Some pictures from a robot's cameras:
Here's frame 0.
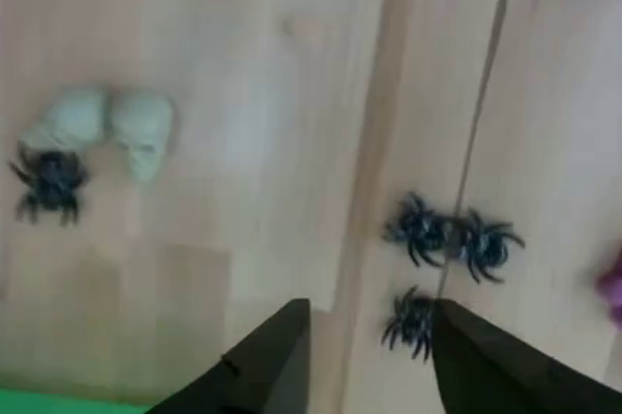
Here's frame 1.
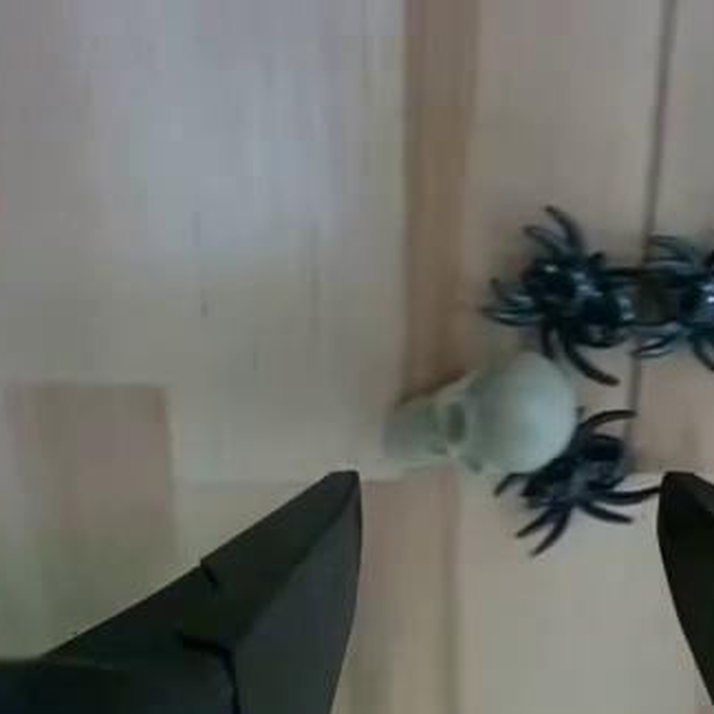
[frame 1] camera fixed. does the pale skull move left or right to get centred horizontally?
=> Left
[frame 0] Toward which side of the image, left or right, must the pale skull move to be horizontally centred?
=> Right
